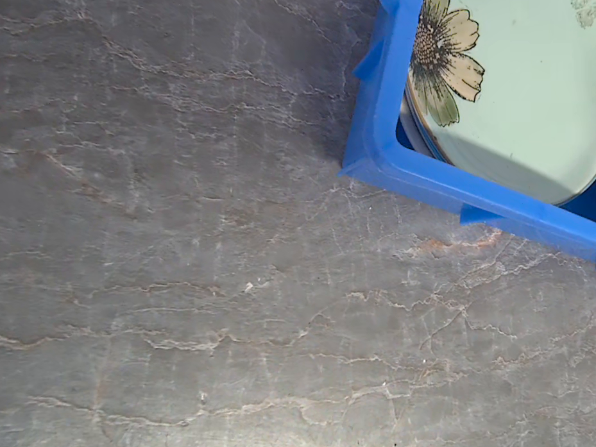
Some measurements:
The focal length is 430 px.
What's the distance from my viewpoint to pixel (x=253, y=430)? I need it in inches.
The camera is 11.0 inches from pixel (x=253, y=430).

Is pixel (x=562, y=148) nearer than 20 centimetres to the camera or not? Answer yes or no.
no

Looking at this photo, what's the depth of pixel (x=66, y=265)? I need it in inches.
That's 10.5 inches.

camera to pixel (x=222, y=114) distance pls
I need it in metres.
Approximately 0.287 metres.

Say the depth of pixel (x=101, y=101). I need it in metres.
0.275 metres, roughly.

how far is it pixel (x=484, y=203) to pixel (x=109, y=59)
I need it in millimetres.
The distance is about 219 millimetres.

